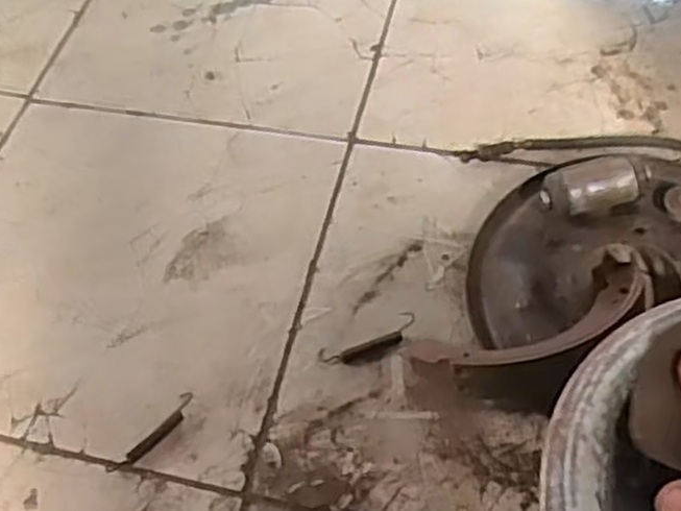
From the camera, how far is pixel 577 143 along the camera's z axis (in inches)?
33.73

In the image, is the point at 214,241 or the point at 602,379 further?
the point at 214,241

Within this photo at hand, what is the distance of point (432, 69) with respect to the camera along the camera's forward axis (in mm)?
926

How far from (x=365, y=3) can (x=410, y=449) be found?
56.8 centimetres

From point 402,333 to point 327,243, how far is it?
0.418ft

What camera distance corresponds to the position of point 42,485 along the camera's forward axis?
2.217 ft

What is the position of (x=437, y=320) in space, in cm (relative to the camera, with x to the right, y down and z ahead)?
(8.9, 6.0, 74.0)

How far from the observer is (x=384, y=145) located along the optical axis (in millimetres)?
865

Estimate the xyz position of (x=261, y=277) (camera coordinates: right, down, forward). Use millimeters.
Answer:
(-78, 22, 779)

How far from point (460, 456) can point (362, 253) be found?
221 millimetres

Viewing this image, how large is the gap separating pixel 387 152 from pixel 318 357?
250 millimetres

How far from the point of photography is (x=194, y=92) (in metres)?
0.92

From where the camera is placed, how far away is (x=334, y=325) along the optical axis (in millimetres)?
747

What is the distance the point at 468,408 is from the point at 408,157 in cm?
28.5

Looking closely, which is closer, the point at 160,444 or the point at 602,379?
the point at 602,379

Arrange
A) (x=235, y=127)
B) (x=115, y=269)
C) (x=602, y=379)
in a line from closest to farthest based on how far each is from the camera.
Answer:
(x=602, y=379) → (x=115, y=269) → (x=235, y=127)

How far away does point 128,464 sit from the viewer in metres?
0.68

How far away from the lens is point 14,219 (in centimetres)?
83.4

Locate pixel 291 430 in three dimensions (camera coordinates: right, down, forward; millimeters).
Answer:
(-43, 153, 697)

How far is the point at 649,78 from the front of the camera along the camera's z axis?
2.944 ft

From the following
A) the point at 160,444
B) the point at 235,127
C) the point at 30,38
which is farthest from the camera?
the point at 30,38

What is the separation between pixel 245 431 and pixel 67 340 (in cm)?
19.9
